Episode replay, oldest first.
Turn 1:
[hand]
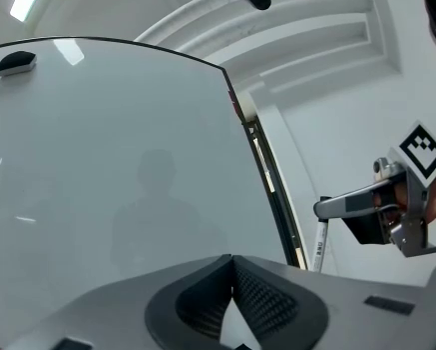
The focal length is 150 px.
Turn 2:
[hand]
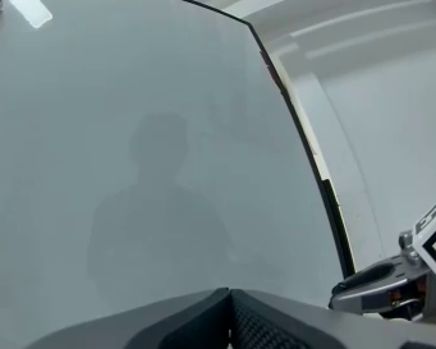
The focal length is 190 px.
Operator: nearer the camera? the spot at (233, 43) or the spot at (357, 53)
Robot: The spot at (233, 43)
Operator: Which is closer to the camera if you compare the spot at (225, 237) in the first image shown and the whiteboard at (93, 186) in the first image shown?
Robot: The whiteboard at (93, 186) in the first image shown
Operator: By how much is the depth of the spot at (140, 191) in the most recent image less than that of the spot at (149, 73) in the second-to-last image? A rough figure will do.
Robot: 16 centimetres
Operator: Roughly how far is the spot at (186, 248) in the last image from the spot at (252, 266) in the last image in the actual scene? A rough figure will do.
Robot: 10 centimetres
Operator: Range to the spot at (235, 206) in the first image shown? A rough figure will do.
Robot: 34 centimetres
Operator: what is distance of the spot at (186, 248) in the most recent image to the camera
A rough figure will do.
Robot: 22 centimetres
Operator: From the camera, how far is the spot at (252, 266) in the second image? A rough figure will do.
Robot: 25 centimetres
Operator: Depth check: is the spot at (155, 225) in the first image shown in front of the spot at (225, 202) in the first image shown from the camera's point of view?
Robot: Yes
